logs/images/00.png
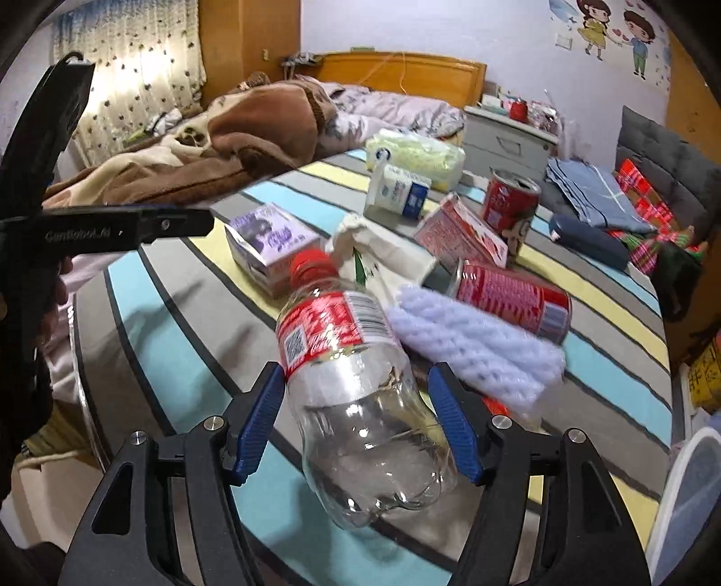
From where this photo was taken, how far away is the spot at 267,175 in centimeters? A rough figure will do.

59 centimeters.

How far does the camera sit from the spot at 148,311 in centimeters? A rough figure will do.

19 centimeters.

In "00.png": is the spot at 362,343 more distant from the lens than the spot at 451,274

No.

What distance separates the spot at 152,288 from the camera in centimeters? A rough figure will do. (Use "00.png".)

21 centimeters.

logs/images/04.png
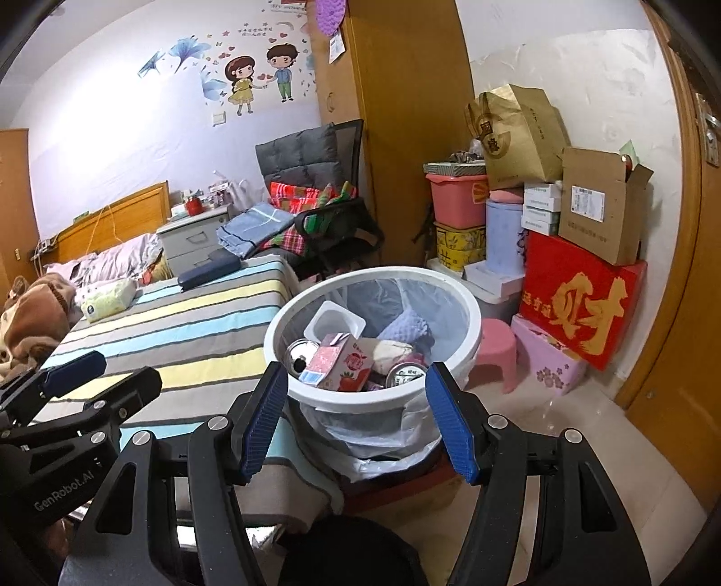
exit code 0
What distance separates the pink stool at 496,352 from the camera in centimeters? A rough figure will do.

71 centimeters.

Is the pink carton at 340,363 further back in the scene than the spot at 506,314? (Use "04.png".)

No.

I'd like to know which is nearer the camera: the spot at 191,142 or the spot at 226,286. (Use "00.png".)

The spot at 226,286.

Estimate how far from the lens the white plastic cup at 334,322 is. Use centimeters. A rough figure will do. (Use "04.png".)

35 centimeters.

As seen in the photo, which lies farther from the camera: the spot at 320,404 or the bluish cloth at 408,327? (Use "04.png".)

The bluish cloth at 408,327.

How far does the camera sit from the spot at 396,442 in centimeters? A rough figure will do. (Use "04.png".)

21 centimeters.

